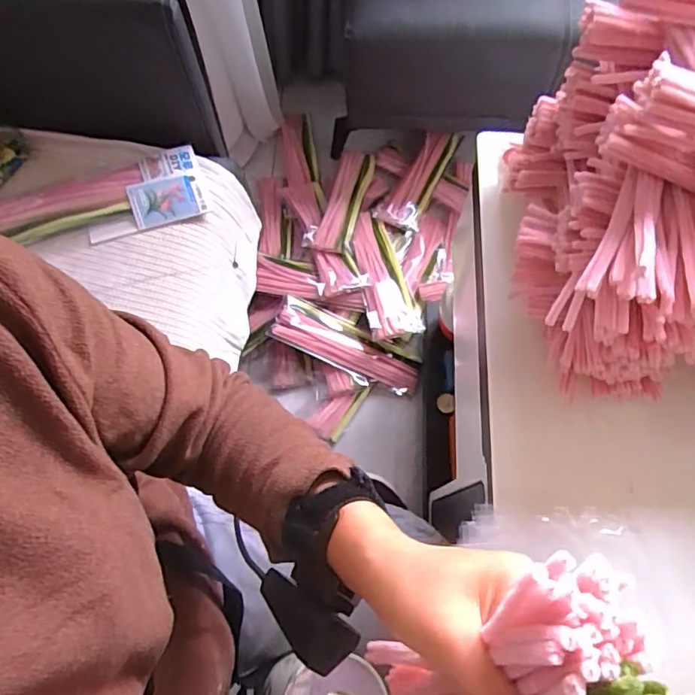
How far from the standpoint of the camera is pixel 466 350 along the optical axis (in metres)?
1.01

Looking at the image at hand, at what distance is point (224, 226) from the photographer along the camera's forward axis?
0.78m

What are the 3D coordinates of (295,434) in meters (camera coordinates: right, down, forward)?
(-0.036, 0.060, 0.365)

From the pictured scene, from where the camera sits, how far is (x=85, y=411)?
0.892ft

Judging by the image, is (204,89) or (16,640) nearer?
(16,640)

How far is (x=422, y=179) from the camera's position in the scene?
46.42 inches

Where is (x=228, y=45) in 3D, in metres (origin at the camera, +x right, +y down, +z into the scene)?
(-0.217, -0.549, 0.958)

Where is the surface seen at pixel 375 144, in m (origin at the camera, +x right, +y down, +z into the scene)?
(0.069, -0.495, 1.282)

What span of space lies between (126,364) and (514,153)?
46.1 cm

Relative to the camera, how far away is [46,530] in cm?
24.1

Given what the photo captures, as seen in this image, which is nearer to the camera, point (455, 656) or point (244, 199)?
point (455, 656)

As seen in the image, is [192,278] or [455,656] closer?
[455,656]

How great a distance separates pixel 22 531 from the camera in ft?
0.76

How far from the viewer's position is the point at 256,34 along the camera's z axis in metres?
0.97

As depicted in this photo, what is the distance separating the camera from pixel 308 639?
0.966 ft

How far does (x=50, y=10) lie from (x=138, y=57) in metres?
0.12

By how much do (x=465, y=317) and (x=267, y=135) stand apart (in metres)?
0.68

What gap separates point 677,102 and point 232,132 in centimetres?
101.4

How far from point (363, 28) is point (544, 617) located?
118.6 cm

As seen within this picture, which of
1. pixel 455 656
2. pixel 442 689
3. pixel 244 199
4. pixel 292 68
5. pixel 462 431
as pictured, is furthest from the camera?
pixel 292 68

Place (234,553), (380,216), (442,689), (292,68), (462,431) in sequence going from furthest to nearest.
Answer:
(292,68) → (380,216) → (462,431) → (234,553) → (442,689)

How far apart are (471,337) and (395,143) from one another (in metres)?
0.56

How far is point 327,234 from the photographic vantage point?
1.05 meters
